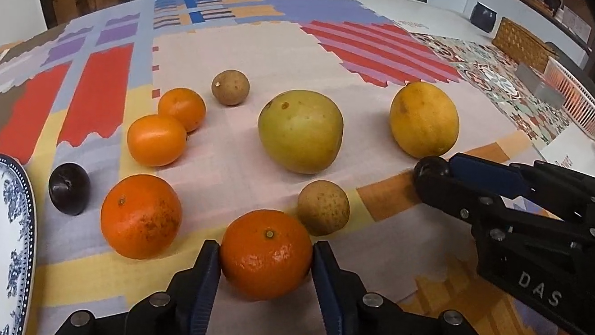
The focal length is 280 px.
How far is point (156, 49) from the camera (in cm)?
27.8
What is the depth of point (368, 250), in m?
0.141
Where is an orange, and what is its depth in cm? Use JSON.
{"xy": [265, 250], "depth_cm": 10.4}
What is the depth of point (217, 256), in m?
0.113
